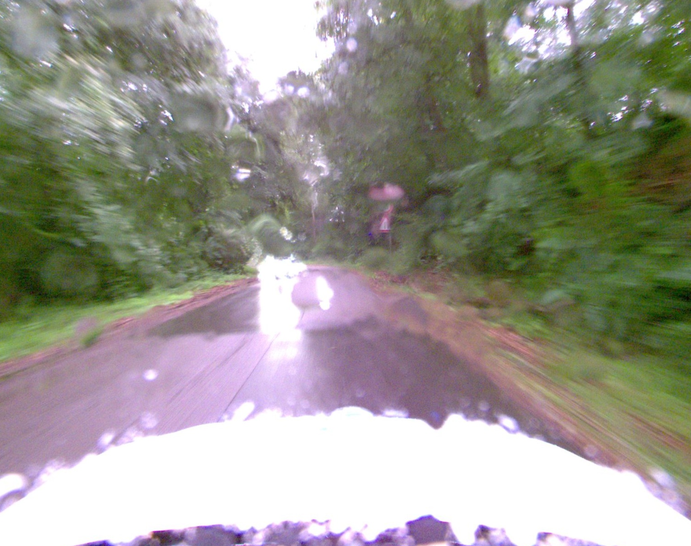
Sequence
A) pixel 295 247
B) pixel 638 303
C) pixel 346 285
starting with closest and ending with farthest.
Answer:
pixel 638 303
pixel 346 285
pixel 295 247

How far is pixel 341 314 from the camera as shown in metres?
10.7

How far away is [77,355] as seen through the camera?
699cm

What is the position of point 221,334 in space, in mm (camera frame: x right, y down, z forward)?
(-2354, 1135, 8350)

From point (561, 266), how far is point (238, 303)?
8992 mm

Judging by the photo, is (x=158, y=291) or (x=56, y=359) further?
(x=158, y=291)

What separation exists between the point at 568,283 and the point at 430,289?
7.95 m

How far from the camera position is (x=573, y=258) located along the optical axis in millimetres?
11073

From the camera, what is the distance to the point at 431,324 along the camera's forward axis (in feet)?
29.5

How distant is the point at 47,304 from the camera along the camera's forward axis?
12.6m

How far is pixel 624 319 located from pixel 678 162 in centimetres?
658

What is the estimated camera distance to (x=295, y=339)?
7.69m

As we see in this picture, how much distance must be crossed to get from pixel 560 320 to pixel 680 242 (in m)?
2.97

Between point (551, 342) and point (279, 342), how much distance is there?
4.66 meters

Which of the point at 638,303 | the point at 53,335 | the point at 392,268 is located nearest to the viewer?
the point at 638,303

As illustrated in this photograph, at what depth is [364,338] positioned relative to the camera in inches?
304

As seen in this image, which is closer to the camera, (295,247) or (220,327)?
(220,327)

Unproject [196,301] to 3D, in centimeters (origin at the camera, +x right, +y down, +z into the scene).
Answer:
(-500, 94, 1468)

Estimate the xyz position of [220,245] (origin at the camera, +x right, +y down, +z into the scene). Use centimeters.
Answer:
(-877, -195, 3064)

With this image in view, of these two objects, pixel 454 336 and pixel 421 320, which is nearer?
pixel 454 336

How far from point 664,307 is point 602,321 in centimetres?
95

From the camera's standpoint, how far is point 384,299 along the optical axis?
1372 cm

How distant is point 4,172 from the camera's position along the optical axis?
9436 millimetres
